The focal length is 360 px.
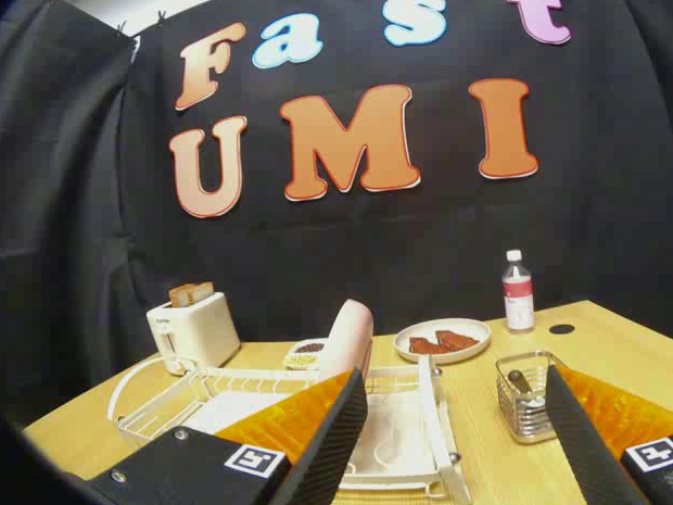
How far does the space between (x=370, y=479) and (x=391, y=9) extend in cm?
113.9

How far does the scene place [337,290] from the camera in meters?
0.890

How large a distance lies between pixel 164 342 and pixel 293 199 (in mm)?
502

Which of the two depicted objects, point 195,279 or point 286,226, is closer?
point 286,226

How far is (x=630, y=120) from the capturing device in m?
0.627

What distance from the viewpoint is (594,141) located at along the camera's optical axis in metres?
0.686

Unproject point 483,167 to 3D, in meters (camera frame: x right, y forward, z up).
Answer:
(0.343, 0.770, 0.233)

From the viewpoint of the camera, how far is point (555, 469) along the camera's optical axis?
0.779 feet

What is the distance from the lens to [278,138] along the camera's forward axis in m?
0.882

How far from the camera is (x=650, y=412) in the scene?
7.0 cm

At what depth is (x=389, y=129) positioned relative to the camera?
2.662 feet

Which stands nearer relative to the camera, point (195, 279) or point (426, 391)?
point (426, 391)

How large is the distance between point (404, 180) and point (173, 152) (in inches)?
27.81

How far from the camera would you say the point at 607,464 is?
0.056 metres

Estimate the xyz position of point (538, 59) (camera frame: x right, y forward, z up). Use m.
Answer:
(0.497, 0.696, 0.598)

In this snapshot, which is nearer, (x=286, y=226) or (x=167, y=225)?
(x=286, y=226)

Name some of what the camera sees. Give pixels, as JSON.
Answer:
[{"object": "dish rack", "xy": [441, 430]}, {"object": "plate", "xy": [346, 339]}]

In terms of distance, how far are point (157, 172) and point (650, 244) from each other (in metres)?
1.444
